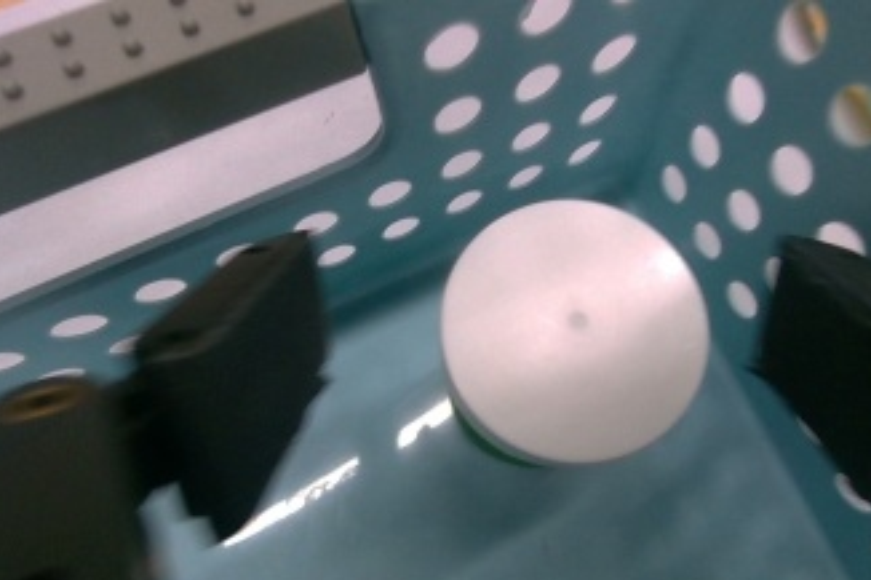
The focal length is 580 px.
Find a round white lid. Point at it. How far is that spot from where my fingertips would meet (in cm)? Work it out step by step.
Where the fingertips would meet: at (530, 295), depth ≈ 10.8 cm
Round white lid: at (575, 332), depth ≈ 8.7 cm
Ahead = object depth − fingertip depth = 8.7 − 10.8 = -2.1 cm
Right of the fingertips ≈ 0.6 cm
Down from the fingertips ≈ 0.6 cm
Straight-line distance = √(ahead² + right² + down²) = √((-2.1)² + 0.6² + 0.6²) = 2.3 cm
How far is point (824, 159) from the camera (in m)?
0.090
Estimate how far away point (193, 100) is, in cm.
6.9
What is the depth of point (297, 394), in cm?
8.3
